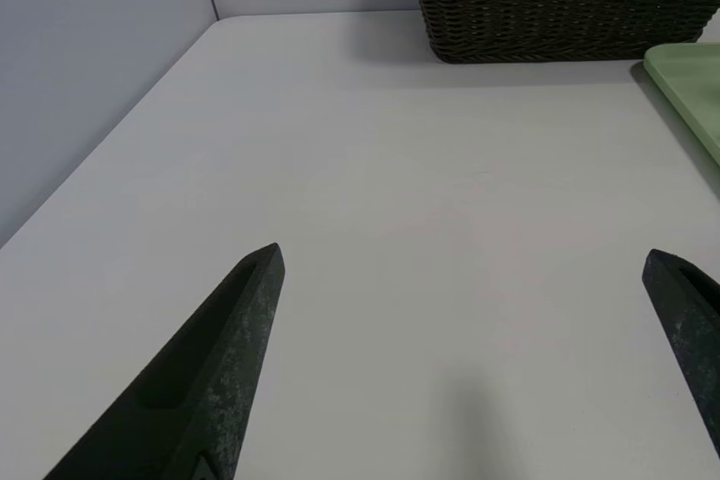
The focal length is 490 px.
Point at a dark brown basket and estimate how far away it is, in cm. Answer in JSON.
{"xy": [483, 31], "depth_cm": 40.8}
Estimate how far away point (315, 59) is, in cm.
46.1
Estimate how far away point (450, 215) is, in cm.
28.0
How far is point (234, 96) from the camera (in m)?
0.41
